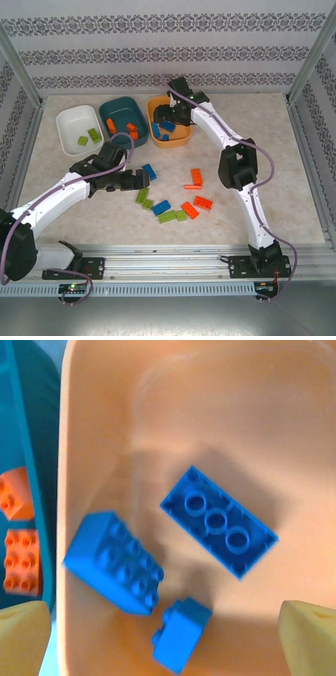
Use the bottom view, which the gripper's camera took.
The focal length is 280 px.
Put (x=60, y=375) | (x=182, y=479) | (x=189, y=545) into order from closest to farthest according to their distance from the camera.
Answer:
1. (x=182, y=479)
2. (x=189, y=545)
3. (x=60, y=375)

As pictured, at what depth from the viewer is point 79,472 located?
152 millimetres

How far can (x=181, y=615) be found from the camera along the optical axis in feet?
0.504

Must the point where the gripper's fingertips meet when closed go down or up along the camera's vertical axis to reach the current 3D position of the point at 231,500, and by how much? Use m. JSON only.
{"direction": "up", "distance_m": 0.040}

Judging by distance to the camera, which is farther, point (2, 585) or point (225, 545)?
point (2, 585)

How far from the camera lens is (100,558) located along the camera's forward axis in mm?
139

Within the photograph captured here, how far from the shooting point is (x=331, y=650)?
0.220ft

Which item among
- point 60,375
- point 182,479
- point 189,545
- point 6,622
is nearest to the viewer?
point 6,622

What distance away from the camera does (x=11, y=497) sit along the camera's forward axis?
0.648 feet

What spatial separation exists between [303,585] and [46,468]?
16.6 cm

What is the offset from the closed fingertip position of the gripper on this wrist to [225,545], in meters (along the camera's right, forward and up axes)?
(0.033, 0.062, 0.015)

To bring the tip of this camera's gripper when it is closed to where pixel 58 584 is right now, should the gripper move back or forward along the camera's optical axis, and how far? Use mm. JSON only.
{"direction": "forward", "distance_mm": 48}

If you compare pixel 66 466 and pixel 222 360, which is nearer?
pixel 66 466

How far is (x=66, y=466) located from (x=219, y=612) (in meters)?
0.128

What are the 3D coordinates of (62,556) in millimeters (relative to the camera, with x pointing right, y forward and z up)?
(-55, 141, -25)

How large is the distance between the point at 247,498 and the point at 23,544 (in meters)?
0.164

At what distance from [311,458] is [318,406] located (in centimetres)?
3.1

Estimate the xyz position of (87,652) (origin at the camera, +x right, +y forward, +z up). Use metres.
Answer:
(-0.045, 0.150, -0.080)

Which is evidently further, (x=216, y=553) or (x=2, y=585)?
(x=2, y=585)

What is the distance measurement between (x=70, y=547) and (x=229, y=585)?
0.329ft

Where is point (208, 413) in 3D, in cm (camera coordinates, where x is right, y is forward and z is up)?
(2.7, 18.4, 6.3)

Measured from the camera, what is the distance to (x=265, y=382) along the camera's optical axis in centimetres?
17.3

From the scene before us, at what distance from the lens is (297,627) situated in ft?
0.271

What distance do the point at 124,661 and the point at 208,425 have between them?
160 mm

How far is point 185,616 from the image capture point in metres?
0.153

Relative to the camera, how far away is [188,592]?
183 mm

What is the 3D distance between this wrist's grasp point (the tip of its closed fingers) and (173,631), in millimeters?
69
